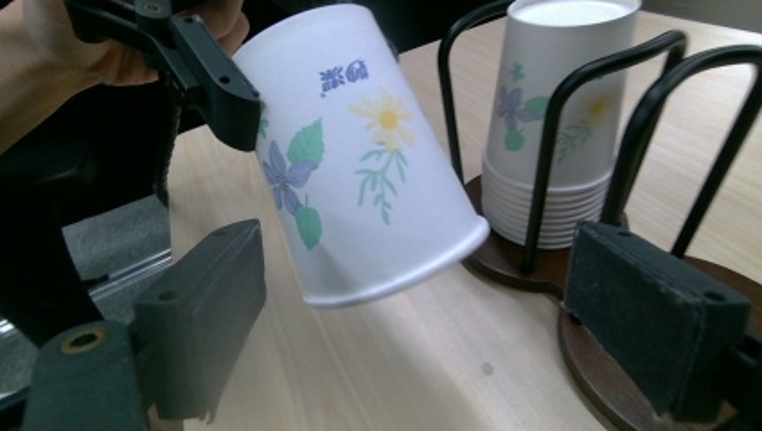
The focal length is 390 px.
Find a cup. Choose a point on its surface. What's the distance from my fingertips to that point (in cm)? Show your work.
Where the fingertips would meet: pixel (411, 237), depth ≈ 11.2 cm
Cup: pixel (381, 223), depth ≈ 11.3 cm
Ahead = object depth - fingertip depth = 11.3 - 11.2 = 0.1 cm
Right of the fingertips ≈ -0.8 cm
Down from the fingertips ≈ -0.4 cm
Total distance = √(ahead² + right² + down²) = √(0.1² + (-0.8)² + (-0.4)²) = 0.9 cm
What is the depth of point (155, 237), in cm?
136.1
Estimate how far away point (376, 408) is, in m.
0.190
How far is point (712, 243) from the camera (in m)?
0.226
